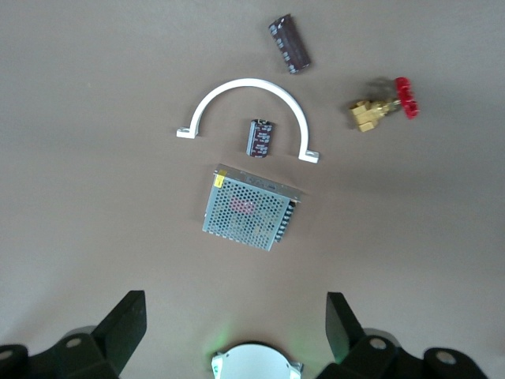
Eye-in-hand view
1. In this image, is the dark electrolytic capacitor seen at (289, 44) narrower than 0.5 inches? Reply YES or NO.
NO
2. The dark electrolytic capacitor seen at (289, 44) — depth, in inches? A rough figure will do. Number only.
14
